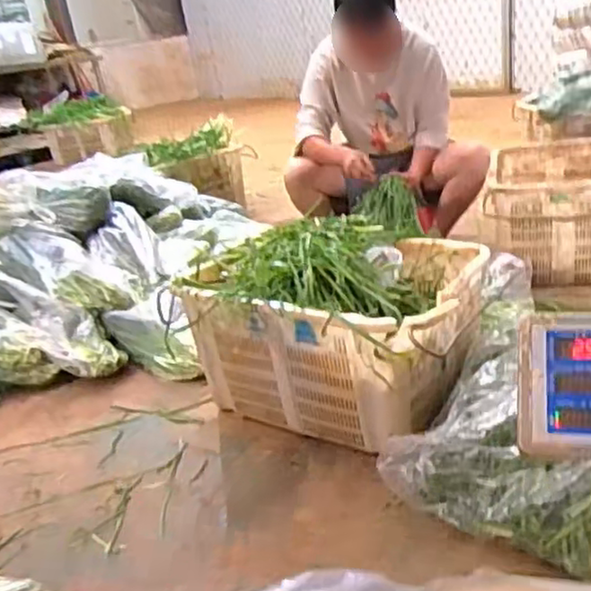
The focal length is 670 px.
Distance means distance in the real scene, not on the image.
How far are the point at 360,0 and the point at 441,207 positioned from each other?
0.67 m

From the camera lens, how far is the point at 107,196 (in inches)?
90.16

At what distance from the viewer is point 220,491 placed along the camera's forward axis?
4.522 ft

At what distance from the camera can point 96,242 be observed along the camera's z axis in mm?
2180

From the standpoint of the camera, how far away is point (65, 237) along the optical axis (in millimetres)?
2143

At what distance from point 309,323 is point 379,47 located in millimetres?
1149

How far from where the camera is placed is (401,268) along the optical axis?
5.117 feet

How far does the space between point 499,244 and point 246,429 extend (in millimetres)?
1003

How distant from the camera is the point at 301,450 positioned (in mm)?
1477

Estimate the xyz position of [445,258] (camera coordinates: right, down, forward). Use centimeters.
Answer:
(34.7, -8.4, 153.7)

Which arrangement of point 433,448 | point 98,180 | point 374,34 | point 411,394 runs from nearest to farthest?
point 433,448 < point 411,394 < point 374,34 < point 98,180

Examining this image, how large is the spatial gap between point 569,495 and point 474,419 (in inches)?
8.15

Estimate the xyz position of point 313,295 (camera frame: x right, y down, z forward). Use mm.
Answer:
(40, 4, 1451)

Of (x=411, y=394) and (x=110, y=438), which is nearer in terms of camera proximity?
(x=411, y=394)

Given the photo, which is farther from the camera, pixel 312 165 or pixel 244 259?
pixel 312 165

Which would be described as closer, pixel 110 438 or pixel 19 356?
pixel 110 438

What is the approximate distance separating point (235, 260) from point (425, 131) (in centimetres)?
91.3

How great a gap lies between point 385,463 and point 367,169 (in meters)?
1.10

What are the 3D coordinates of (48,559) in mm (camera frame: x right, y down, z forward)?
(-450, 487, 1249)

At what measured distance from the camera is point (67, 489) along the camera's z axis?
4.864 feet

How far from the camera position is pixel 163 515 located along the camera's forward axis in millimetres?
1344

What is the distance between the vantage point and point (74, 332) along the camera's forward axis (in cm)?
191.8

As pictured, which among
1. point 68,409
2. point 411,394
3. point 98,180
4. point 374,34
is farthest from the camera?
point 98,180
